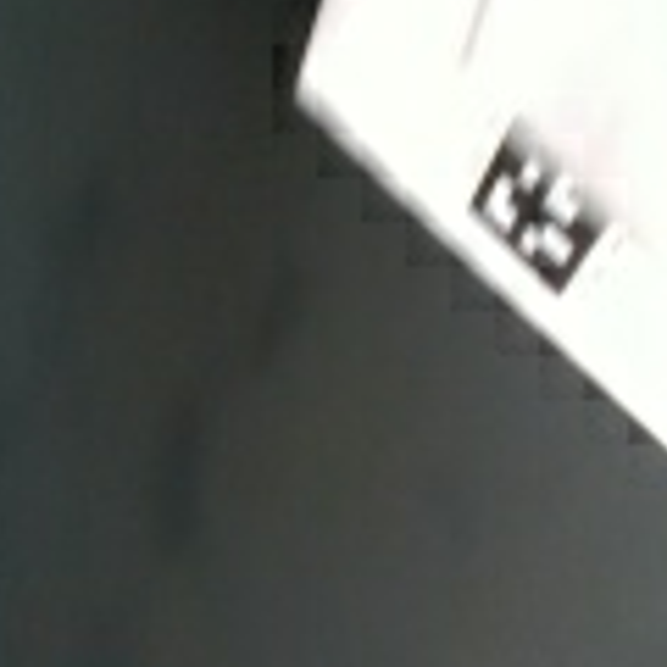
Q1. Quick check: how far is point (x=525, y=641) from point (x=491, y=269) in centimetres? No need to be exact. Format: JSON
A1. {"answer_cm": 5}

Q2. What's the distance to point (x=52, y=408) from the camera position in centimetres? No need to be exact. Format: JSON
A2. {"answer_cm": 18}

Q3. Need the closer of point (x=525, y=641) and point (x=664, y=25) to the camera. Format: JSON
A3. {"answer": "point (x=664, y=25)"}

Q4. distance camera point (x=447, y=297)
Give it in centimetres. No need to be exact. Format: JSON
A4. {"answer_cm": 18}

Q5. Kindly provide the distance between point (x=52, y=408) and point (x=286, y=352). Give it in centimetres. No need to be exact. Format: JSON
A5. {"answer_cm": 5}

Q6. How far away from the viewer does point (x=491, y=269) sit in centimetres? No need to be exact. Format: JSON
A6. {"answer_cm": 17}

